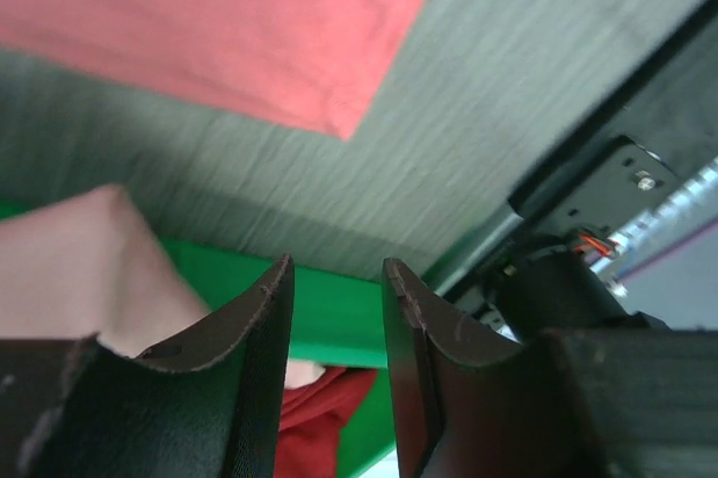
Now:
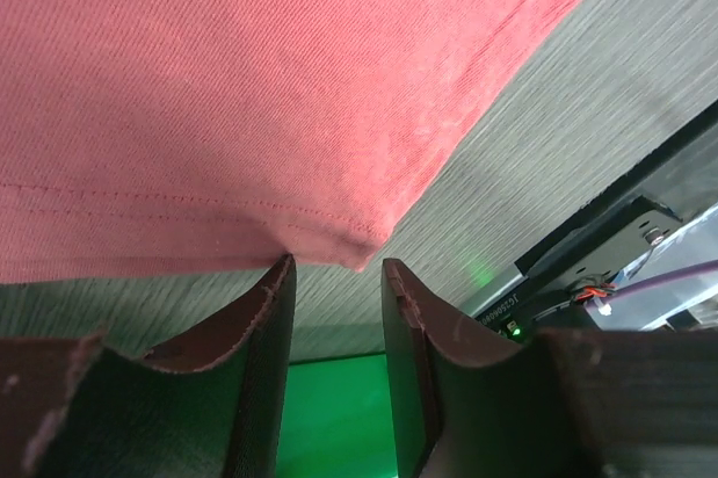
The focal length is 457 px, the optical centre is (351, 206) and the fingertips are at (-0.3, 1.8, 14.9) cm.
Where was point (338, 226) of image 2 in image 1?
[321, 82]
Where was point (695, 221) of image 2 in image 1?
[697, 182]
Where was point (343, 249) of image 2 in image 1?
[327, 109]
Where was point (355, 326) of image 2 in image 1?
[352, 234]
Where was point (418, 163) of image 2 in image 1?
[385, 25]
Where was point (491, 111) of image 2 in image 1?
out of view
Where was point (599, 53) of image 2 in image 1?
out of view
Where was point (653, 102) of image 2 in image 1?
[603, 11]
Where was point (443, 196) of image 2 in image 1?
[415, 79]
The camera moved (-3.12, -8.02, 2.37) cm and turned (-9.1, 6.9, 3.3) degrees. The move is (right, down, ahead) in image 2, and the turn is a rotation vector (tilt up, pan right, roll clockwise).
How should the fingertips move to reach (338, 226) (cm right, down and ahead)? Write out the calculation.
Match in image 1: (321, 82)
Lens distortion: small
Corrected for the turn = (321, 82) rotated by (9.1, -6.9, -3.3) degrees = (252, 1)
Disparity in y = 1 - 226 = -225 px
Pixels from centre = 1 - 206 = -205 px
Depth = (focal length * move down - pixels from centre * move ahead) / disparity = (457 * (-8.02) - (-205) * 2.37) / (-225) = (-3665.14 - (-485.85)) / (-225) = -3179.29 / (-225) = 14.1 cm
Right of the camera = (x - centre x) * depth / focal length = (338 - 351) * 14.1 / 457 = -0.4 cm
Down from the camera = (y - centre y) * depth / focal length = (226 - 206) * 14.1 / 457 = 0.6 cm
Offset = (right, down, depth) - fingertips = (-0.4, 0.6, 14.1) - (-0.3, 1.8, 14.9) = (-0.1, -1.2, -0.8) cm
Between the fingers? maybe
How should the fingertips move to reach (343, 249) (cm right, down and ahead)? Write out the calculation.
Match in image 1: (327, 109)
Lens distortion: small
Corrected for the turn = (327, 109) rotated by (9.1, -6.9, -3.3) degrees = (260, 31)
Disparity in y = 31 - 249 = -218 px
Pixels from centre = 31 - 206 = -175 px
Depth = (focal length * move down - pixels from centre * move ahead) / disparity = (457 * (-8.02) - (-175) * 2.37) / (-218) = (-3665.14 - (-414.75)) / (-218) = -3250.39 / (-218) = 14.9 cm
Right of the camera = (x - centre x) * depth / focal length = (343 - 351) * 14.9 / 457 = -0.3 cm
Down from the camera = (y - centre y) * depth / focal length = (249 - 206) * 14.9 / 457 = 1.4 cm
Offset = (right, down, depth) - fingertips = (-0.3, 1.4, 14.9) - (-0.3, 1.8, 14.9) = (0.0, -0.4, 0.0) cm
Between the fingers? yes
